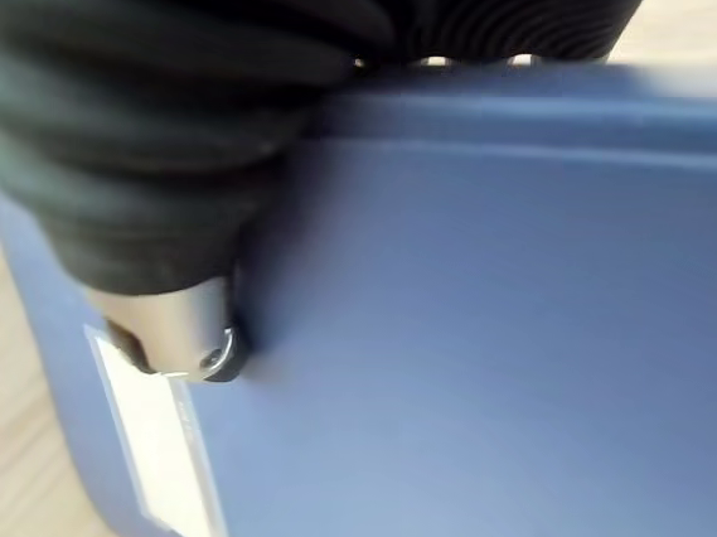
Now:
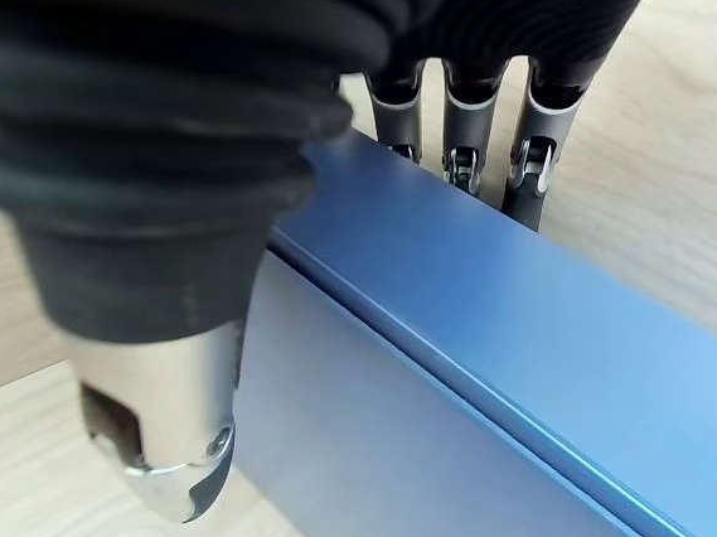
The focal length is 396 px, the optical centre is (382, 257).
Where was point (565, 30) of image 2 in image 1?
on the gripper
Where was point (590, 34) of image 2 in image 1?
on the gripper
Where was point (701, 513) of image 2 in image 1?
out of view
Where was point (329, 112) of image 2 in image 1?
on the gripper
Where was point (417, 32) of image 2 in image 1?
on the gripper
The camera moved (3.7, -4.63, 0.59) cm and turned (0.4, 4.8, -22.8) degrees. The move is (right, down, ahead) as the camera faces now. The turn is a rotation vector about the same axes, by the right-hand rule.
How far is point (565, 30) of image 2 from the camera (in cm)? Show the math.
In image 1: it moves with the camera, so can't triangulate
Depth by eye ≈ 7.4 cm
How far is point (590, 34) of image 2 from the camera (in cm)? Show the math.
In image 1: it moves with the camera, so can't triangulate
Depth by eye ≈ 7.4 cm
